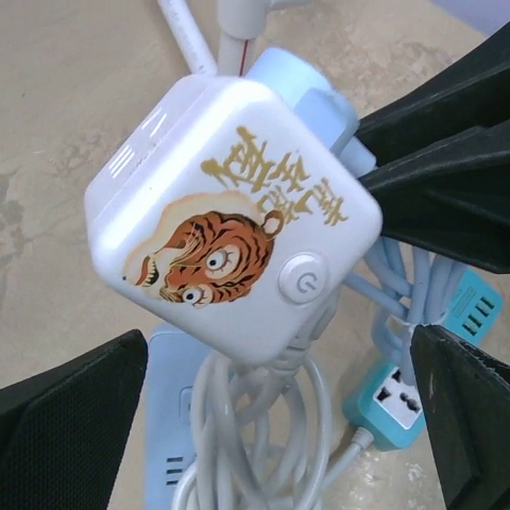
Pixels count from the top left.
**After applying np.flipud to the image, which would appear lower, the light blue plug @ 384,406 or the white plug @ 233,218?**
the white plug

**Would it be a mistake to describe the white plug @ 233,218 as being to the right of the light blue plug @ 384,406 in this photo?**
yes

**To close up the packing gap between the gripper and the light blue plug @ 384,406, which direction should the light blue plug @ 384,406 be pushed, as seen from the camera, right or left?**
left

**Were the two exactly the same model, which would appear tinier in this gripper's view, the white plug @ 233,218 or the light blue plug @ 384,406?**
the light blue plug

**For which would a laser rangefinder at the camera measure a shorter light flight time: the white plug @ 233,218 or the light blue plug @ 384,406?**
the white plug

